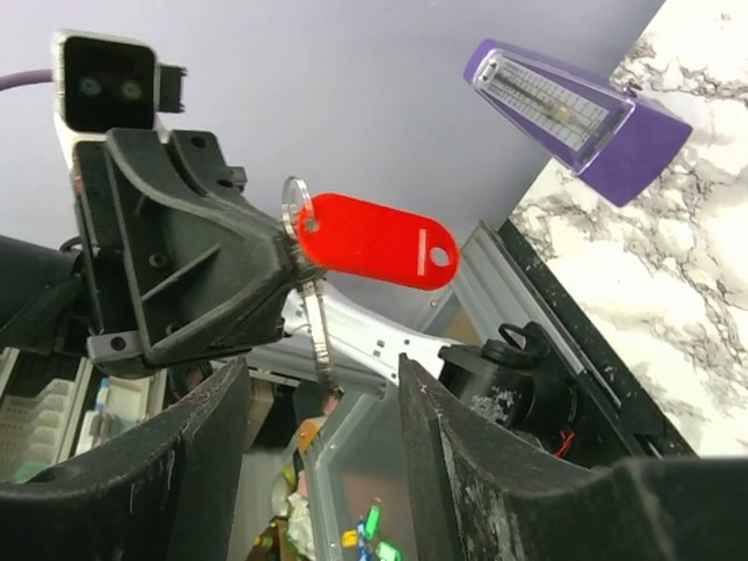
> Starting from the centre of the picture, which direction leads away from the purple metronome, left or right?
[A] right [B] left
B
> If the picture loses rows of pixels from its top, does the purple metronome outlast the red tag located at (351,236)?
[A] no [B] yes
A
> Moving leftward in the image from the purple metronome, is the gripper heading away from or toward the red tag located at (351,236)?
[A] away from [B] toward
B
> A scan reads the image's pixels row by row starting from the bottom. Which does it reach first, the purple metronome or the red tag located at (351,236)?
[A] the purple metronome [B] the red tag
B
